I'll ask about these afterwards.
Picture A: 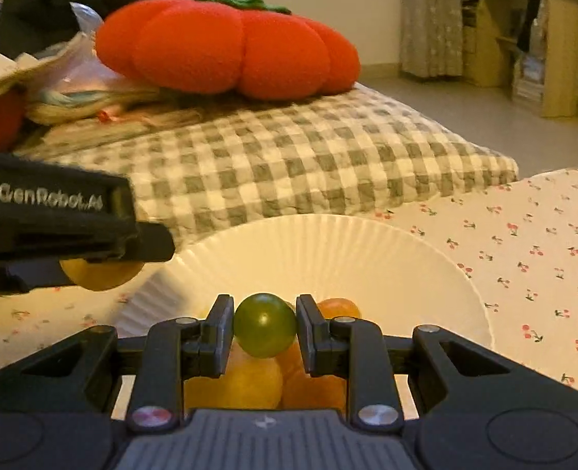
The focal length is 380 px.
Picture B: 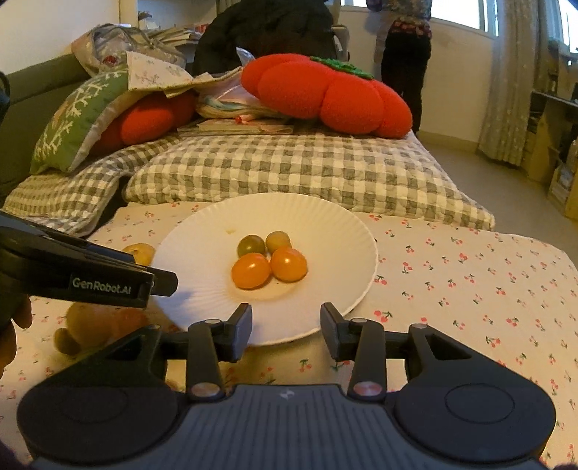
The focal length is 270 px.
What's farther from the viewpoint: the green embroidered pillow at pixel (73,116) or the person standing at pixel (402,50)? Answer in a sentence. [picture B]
Comparing how far the green embroidered pillow at pixel (73,116) and the person standing at pixel (402,50) are from the camera, the farther is the person standing.
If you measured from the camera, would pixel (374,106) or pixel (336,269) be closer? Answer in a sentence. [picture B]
Between pixel (374,106) and pixel (336,269), the one more in the foreground is pixel (336,269).
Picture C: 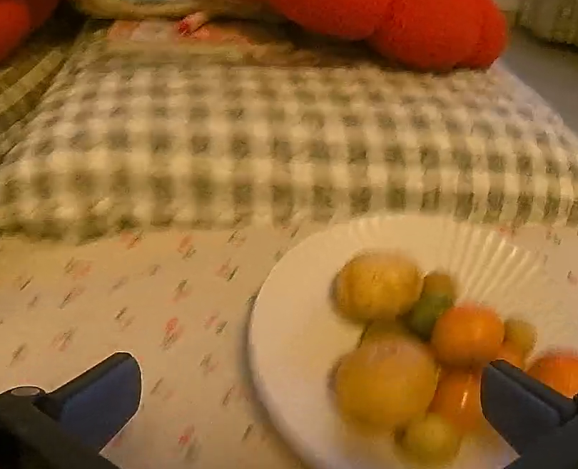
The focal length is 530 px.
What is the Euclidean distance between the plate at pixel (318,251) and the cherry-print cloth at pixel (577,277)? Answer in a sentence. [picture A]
As the crow flies, the plate at pixel (318,251) to the cherry-print cloth at pixel (577,277) is 22.9 centimetres.
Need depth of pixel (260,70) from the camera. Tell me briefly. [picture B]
Pixel (260,70) lies at roughly 47.1 centimetres from the camera.
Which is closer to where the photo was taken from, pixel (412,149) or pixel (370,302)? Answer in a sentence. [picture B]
Between pixel (412,149) and pixel (370,302), the lens is nearest to pixel (370,302).
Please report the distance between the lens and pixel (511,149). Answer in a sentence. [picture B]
The estimated depth of pixel (511,149) from the camera is 156.3 centimetres.
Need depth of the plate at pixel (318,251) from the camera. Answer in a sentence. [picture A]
The estimated depth of the plate at pixel (318,251) from the camera is 27.3 centimetres.
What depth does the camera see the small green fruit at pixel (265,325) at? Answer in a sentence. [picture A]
The small green fruit at pixel (265,325) is at a depth of 13.3 centimetres.
